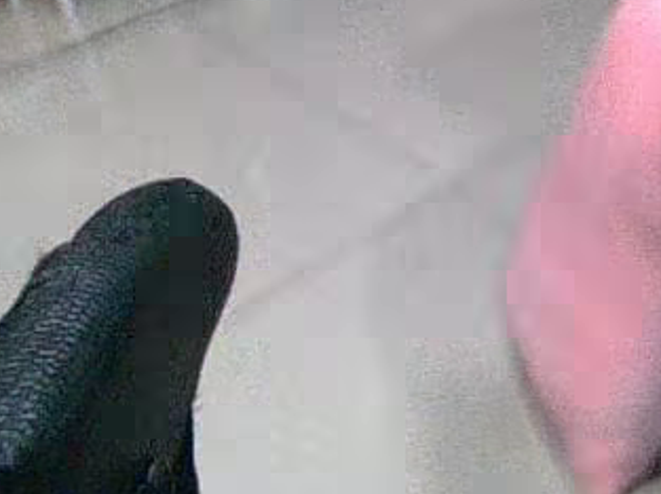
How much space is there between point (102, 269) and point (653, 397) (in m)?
0.622

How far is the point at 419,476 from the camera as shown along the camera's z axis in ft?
2.528

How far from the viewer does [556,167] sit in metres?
0.702

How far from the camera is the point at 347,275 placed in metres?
0.972

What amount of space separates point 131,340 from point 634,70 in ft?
1.922

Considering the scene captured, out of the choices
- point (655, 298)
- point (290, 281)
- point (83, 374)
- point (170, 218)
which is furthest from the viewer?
point (290, 281)

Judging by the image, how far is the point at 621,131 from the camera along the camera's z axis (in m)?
0.600

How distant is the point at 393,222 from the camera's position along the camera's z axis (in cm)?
102.3

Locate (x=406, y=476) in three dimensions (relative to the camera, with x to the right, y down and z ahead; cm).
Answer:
(6.9, 20.0, 77.3)

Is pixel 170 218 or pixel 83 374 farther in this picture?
pixel 170 218

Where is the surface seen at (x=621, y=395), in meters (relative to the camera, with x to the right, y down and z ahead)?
(0.220, 0.112, 0.643)

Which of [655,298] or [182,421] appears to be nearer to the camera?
[182,421]

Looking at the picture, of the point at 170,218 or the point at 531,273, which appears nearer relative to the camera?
the point at 170,218

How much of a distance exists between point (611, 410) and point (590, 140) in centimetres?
20.7

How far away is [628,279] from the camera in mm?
616

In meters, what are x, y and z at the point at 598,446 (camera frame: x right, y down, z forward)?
(0.211, 0.156, 0.673)

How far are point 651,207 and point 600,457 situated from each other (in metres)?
0.212

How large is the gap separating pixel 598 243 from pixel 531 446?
8.75 inches

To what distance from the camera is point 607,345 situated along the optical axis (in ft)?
2.114

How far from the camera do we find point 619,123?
0.601 meters

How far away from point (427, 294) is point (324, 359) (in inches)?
5.18

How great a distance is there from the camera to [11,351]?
2.70 inches

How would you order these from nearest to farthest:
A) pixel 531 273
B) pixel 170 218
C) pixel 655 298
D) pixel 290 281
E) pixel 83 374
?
1. pixel 83 374
2. pixel 170 218
3. pixel 655 298
4. pixel 531 273
5. pixel 290 281
